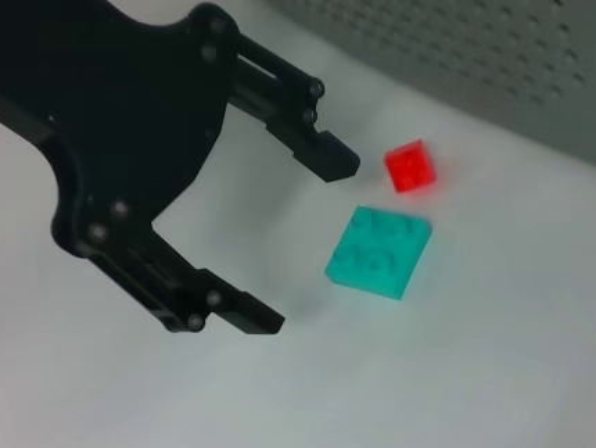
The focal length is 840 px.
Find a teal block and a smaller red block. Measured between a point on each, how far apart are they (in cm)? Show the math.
Teal block: pixel (379, 253), depth ≈ 31.5 cm
Smaller red block: pixel (410, 168), depth ≈ 32.8 cm
Offset in the image plane ≈ 3.6 cm
Depth offset = 32.8 - 31.5 = 1.3 cm
Straight-line distance = √(offset in the image plane² + depth offset²) = √(3.6² + 1.3²) = 3.8 cm
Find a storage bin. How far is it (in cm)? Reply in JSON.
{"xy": [528, 31], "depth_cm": 24.7}
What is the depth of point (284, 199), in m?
0.364
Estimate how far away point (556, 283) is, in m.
0.288
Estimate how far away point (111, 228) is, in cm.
23.5
